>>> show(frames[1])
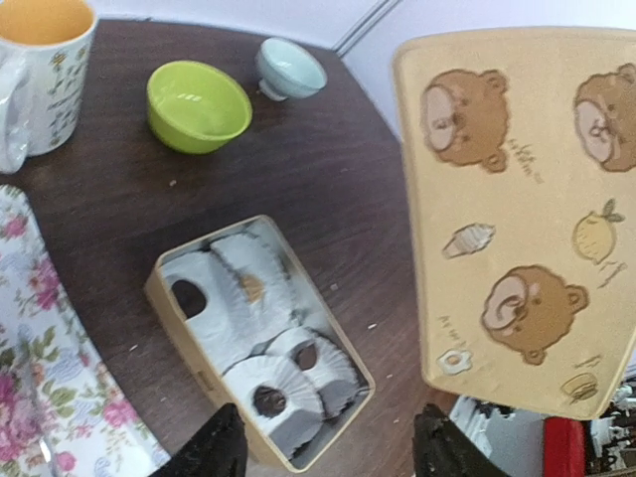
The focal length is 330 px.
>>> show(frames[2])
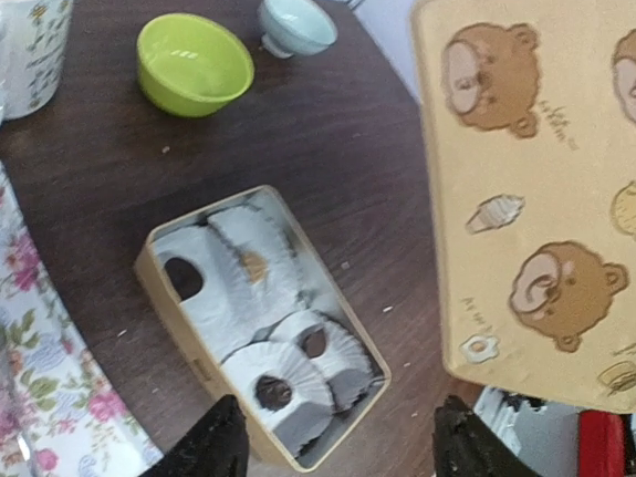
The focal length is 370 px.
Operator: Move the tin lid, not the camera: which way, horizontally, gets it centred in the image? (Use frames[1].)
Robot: left
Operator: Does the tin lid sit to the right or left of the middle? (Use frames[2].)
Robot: right
